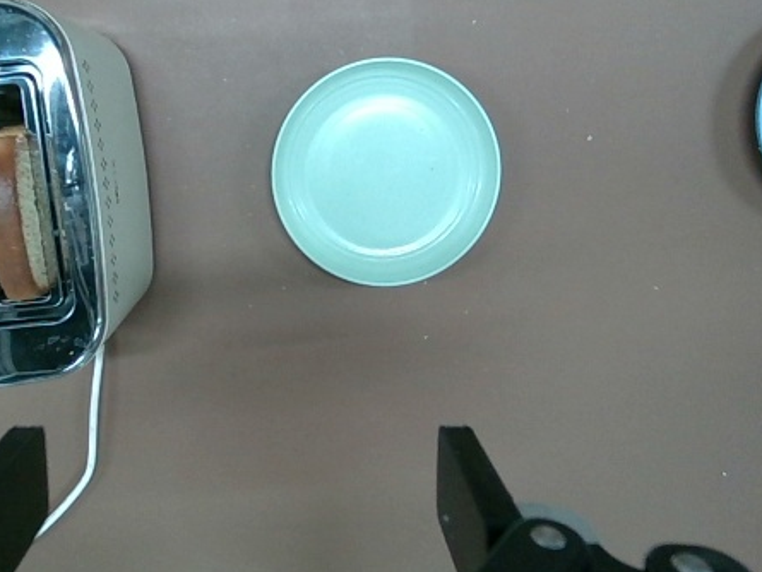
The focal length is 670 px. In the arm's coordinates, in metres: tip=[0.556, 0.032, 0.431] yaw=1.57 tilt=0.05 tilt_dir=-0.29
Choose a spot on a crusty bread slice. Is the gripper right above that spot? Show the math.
Crusty bread slice: pixel (12, 173)
Spot straight below the gripper: (281, 197)
Offset right in the picture ≈ -0.148 m
Offset up in the picture ≈ 0.046 m
Picture right, in the arm's axes = (cos(yaw), sin(yaw)) = (cos(1.57), sin(1.57)) = (0.001, 1.000)
Picture up, in the arm's axes = (-sin(yaw), cos(yaw)) = (-1.000, 0.001)
Move = offset right × picture right + offset up × picture up = -0.148 × (0.001, 1.000) + 0.046 × (-1.000, 0.001) = (-0.046, -0.148) m
Goal = tip + move = (0.556, 0.032) + (-0.046, -0.148) = (0.510, -0.116) m
Distance to move = √((-0.046)² + (-0.148)²) = 0.155 m
Lined up (within 0.02 m)? 0.155 ≥ 0.02, so no
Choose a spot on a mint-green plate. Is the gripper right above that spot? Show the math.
Mint-green plate: pixel (386, 154)
Spot straight below the gripper: (281, 197)
Offset right in the picture ≈ 0.094 m
Offset up in the picture ≈ 0.034 m
Picture right, in the arm's axes = (cos(yaw), sin(yaw)) = (cos(1.57), sin(1.57)) = (0.001, 1.000)
Picture up, in the arm's axes = (-sin(yaw), cos(yaw)) = (-1.000, 0.001)
Move = offset right × picture right + offset up × picture up = 0.094 × (0.001, 1.000) + 0.034 × (-1.000, 0.001) = (-0.034, 0.094) m
Goal = tip + move = (0.556, 0.032) + (-0.034, 0.094) = (0.522, 0.126) m
Distance to move = √((-0.034)² + 0.094²) = 0.100 m
Lined up (within 0.02 m)? 0.100 ≥ 0.02, so no
